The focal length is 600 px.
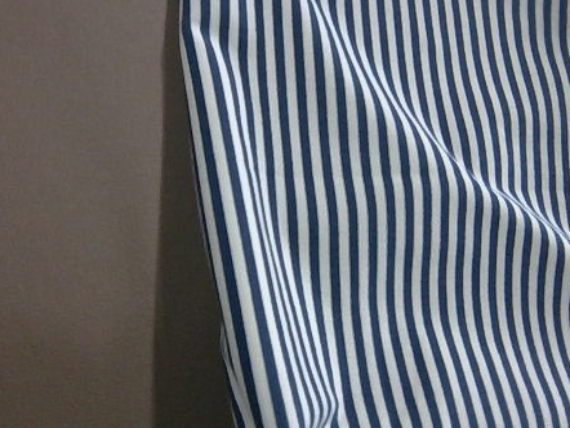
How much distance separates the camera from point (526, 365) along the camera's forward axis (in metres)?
0.217

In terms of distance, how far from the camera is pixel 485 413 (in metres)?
0.205

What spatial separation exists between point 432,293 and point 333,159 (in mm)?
57

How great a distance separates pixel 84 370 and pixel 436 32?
0.552ft

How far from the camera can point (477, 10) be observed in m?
0.231

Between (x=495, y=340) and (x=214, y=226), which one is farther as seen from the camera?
(x=495, y=340)

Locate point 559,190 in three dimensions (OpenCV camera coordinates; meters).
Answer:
(0.102, -0.009, 0.231)

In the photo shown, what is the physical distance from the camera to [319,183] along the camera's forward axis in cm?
19.8

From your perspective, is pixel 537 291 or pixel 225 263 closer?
pixel 225 263

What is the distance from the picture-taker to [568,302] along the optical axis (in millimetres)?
224

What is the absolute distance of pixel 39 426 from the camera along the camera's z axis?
163 millimetres

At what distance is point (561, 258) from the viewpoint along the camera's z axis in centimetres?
22.1

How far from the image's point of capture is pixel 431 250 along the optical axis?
0.209 m

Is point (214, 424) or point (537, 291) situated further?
point (537, 291)

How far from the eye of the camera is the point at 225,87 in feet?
0.619

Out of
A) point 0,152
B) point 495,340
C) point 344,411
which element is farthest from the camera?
point 495,340

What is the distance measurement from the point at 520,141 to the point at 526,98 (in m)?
0.018

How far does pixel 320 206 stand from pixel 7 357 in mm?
104

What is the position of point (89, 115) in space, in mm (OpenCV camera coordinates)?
(-59, -30, 178)

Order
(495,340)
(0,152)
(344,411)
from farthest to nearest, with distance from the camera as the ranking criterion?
(495,340) > (344,411) > (0,152)

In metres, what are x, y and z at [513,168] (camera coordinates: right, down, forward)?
(0.084, -0.017, 0.226)

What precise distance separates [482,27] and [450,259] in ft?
0.298

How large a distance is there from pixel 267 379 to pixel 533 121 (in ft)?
0.479
